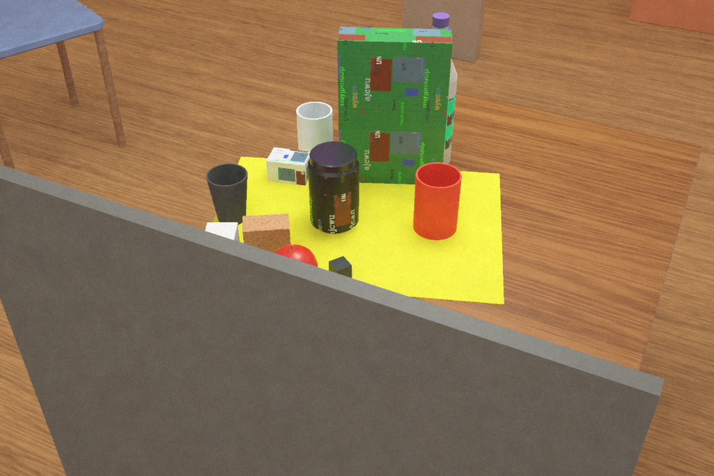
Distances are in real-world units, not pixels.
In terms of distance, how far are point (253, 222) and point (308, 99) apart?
1.783 meters

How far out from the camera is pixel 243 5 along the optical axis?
377.8 centimetres

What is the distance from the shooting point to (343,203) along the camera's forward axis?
1.369m

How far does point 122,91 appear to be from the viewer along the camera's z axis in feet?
10.188

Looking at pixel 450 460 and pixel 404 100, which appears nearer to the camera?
pixel 450 460

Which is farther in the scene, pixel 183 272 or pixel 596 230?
pixel 596 230

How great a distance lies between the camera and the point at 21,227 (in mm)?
894

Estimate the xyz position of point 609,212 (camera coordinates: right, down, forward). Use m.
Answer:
(0.464, -0.047, 1.467)

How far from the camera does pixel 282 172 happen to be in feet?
4.996

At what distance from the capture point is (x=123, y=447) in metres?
1.093

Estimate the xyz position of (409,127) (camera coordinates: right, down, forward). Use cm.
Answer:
(9.6, -20.2, 145.7)

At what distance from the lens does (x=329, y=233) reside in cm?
140.8

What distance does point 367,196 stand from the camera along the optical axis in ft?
4.930

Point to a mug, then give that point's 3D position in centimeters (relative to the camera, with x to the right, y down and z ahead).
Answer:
(436, 201), at (13.5, -6.2, 134.7)

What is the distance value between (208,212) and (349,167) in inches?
48.36

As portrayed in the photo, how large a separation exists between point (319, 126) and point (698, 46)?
2.501 meters

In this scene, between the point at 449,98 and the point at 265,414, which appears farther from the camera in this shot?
the point at 449,98

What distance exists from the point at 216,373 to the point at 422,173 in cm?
63.2
